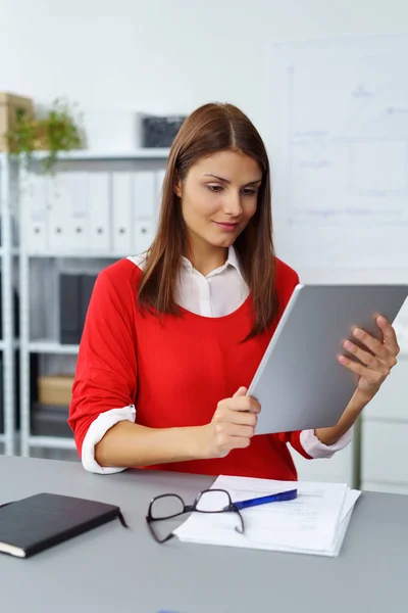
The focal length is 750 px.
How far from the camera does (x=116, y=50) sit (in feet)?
10.8

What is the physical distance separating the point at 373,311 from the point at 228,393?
444 mm

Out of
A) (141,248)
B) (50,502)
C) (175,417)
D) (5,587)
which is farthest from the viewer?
(141,248)

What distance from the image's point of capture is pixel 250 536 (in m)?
1.05

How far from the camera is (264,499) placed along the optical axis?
116cm

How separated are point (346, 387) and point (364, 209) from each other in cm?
190

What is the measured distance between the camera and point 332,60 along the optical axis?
3.06m

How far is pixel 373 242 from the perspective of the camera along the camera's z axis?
3.09 m

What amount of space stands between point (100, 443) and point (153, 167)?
2115 millimetres

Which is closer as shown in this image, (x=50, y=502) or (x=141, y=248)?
(x=50, y=502)

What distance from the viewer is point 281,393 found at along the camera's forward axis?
3.94 ft

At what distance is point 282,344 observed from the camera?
1.11 meters

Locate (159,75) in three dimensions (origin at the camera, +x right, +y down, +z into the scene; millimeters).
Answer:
(-191, -995, 3248)

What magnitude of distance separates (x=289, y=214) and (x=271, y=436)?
1742 millimetres

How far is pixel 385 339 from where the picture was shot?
1284 mm

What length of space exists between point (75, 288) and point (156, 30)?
3.81ft

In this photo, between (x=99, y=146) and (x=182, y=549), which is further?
(x=99, y=146)

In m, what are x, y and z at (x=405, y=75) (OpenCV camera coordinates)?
(0.80, -0.92, 3.01)

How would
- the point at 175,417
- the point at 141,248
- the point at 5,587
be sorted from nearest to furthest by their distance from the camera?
the point at 5,587 < the point at 175,417 < the point at 141,248

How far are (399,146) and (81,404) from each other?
2075 mm

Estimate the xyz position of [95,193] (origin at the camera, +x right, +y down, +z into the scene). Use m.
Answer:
(-0.43, -0.45, 3.02)

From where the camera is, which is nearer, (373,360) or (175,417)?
(373,360)

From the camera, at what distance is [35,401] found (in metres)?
3.31
